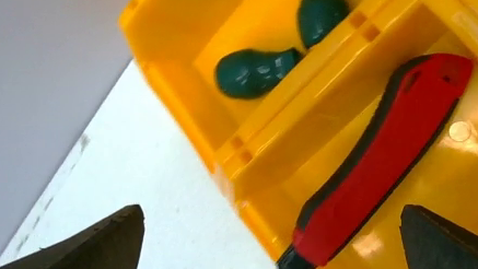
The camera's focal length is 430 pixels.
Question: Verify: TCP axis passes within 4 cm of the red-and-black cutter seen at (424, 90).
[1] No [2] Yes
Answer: [1]

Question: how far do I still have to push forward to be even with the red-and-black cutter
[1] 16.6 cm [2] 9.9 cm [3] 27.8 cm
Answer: [2]

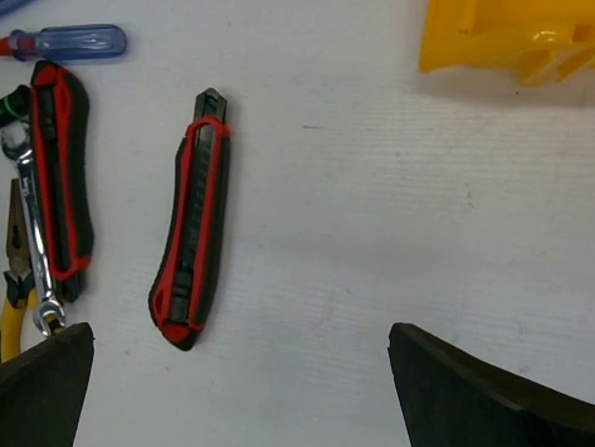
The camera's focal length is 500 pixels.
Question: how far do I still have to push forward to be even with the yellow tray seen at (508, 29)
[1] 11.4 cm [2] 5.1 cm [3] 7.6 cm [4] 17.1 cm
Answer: [1]

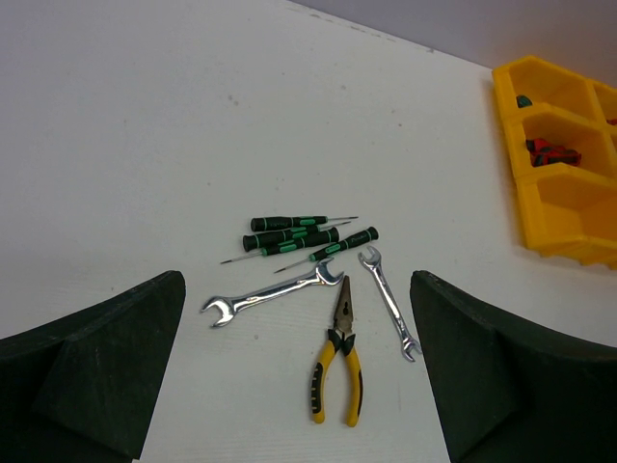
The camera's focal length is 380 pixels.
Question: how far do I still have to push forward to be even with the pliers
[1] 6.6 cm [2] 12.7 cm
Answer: [2]

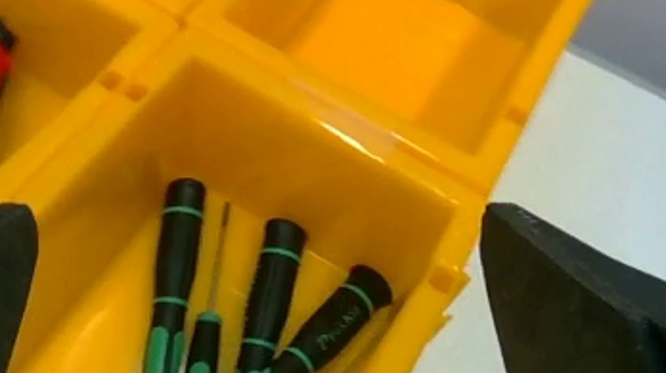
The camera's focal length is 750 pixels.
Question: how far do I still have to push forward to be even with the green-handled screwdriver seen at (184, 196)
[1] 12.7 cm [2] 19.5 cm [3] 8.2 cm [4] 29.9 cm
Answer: [3]

